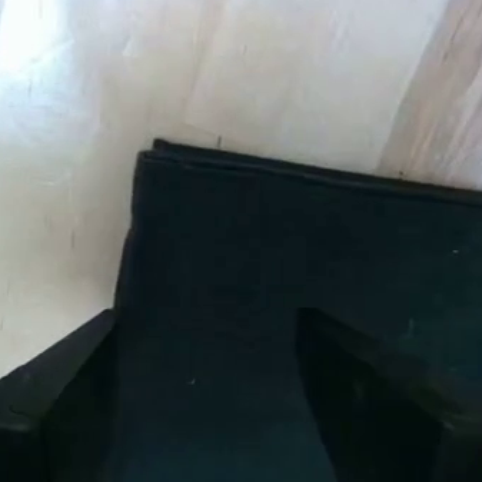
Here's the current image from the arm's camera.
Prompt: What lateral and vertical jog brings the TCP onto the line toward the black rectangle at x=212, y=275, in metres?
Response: left: 0.000 metres, up: 0.009 metres

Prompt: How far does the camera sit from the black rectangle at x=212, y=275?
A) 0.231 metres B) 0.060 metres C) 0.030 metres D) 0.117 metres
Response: D

